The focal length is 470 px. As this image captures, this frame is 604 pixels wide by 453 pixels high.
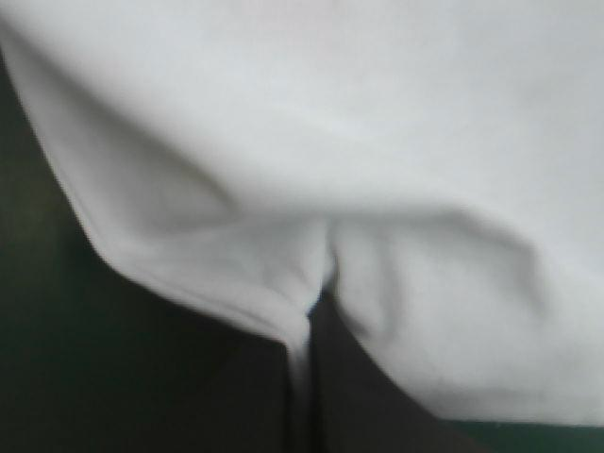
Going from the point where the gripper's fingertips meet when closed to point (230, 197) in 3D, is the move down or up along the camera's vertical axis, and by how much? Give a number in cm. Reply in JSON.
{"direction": "up", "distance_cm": 3.3}

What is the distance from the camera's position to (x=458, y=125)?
11.2cm

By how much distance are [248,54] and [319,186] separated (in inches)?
1.33

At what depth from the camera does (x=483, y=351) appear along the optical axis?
4.51 inches

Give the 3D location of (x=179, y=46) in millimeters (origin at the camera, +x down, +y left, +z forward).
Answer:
(-34, 26, 102)

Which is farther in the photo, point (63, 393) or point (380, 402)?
point (63, 393)

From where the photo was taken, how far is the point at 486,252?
0.373 ft

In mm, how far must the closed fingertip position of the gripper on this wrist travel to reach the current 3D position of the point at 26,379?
74

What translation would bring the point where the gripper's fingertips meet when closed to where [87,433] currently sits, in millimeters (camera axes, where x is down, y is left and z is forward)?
(31, 59, 8)

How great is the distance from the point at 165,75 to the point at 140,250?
4.1 centimetres

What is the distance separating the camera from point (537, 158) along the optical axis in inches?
4.48

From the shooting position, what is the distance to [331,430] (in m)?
0.063

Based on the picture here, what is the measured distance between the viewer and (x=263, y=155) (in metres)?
0.103

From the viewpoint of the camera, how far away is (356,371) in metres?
0.080

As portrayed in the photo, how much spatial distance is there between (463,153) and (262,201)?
0.049 meters

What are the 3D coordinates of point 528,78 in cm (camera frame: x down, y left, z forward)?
(-3.0, -5.5, 11.3)

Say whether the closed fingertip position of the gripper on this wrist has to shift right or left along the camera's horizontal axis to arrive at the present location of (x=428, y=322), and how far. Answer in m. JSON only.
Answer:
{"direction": "right", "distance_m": 0.030}

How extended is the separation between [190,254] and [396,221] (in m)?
0.050

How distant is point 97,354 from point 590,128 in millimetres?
136

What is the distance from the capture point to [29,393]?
0.124 m

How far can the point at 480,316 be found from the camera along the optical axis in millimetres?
114

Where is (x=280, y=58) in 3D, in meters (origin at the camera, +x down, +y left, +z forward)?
(-0.033, 0.004, 0.106)

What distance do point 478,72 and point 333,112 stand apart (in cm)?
3.6
